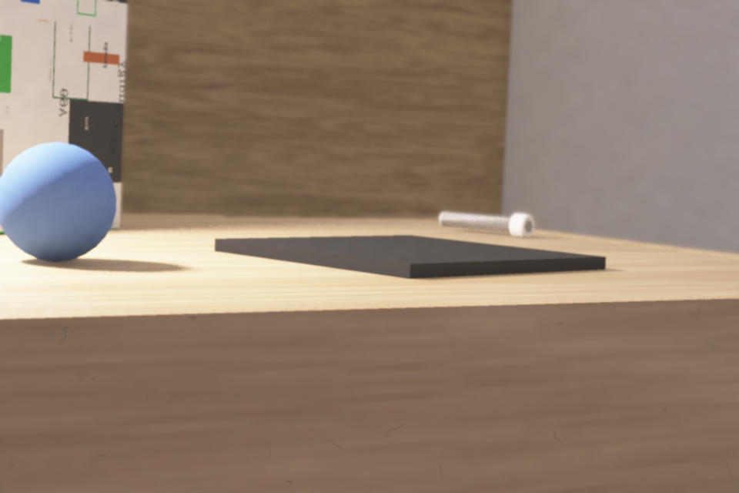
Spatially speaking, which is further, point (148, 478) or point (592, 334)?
point (592, 334)

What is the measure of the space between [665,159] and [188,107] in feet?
4.195

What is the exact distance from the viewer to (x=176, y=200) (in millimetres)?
3923

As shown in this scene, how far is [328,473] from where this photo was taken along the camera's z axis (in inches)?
12.71

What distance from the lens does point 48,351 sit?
11.29 inches

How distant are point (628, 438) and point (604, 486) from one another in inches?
0.52

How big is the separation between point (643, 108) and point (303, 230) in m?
3.626

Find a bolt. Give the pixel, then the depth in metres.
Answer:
(513,225), 0.584 metres

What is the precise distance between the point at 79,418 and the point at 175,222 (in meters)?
0.301

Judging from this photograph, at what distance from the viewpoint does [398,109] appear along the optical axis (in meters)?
4.315

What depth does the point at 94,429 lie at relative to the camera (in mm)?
293

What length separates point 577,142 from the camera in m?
4.305

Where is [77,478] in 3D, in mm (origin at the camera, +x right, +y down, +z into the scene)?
(-57, 45, 292)

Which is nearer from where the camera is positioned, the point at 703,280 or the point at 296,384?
the point at 296,384

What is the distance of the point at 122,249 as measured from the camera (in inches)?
17.62

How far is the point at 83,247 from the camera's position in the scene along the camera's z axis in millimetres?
393

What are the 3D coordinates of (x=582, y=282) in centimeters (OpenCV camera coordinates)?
(5.8, 1.0, 41.0)

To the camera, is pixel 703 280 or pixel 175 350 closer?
pixel 175 350
